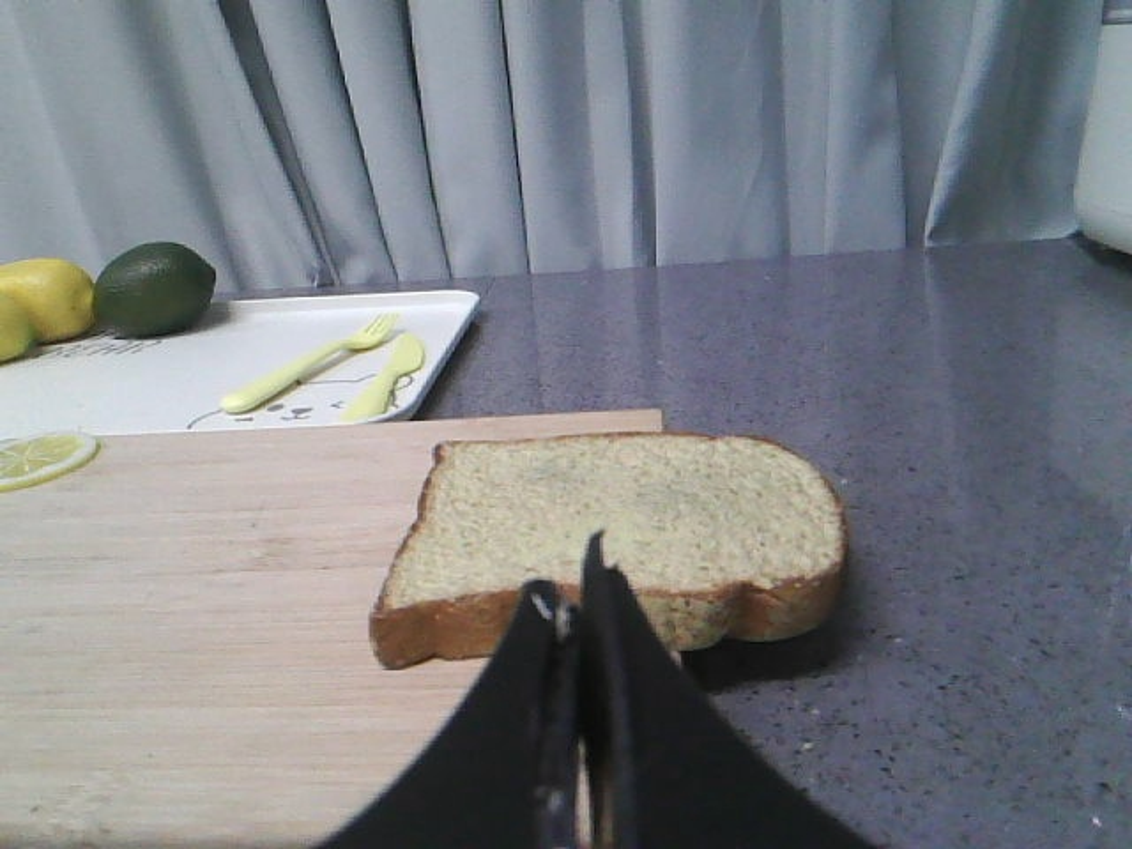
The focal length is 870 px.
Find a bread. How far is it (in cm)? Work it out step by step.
Pixel: (726, 526)
Opposite edges: (395, 557), (844, 529)
Apparent size = √((844 - 395)² + (557 - 529)²) = 450 px
Real size ≈ 13.7 cm
Depth = focal length · real size / apparent size = 870 · 13.7 / 450 = 26.5 cm
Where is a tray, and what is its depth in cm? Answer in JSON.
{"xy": [96, 384], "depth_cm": 55.6}
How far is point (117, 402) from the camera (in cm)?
52.1
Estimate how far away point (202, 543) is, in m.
0.323
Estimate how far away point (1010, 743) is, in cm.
22.3
